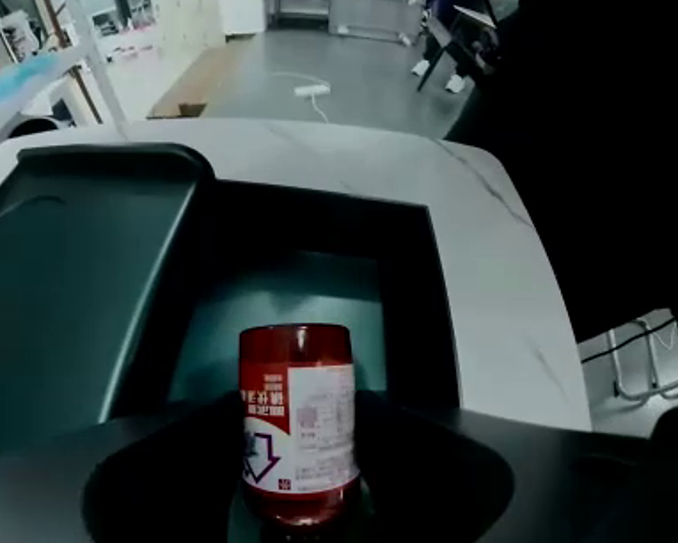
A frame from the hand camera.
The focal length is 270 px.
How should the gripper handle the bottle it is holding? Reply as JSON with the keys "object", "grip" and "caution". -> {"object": "bottle", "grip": "hold it firmly but gently around its sides", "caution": "avoid squeezing too hard or dropping it, since it may be breakable or leak"}
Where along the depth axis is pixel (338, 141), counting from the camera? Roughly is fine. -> 24cm from the camera.
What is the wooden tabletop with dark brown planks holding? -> The tabletop is not dark brown planks but a pale surface with grey marble-like veins, and it holds dark green trays or bins.
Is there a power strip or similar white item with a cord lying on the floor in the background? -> Yes, a white item with a cord is lying on the floor beyond the table.
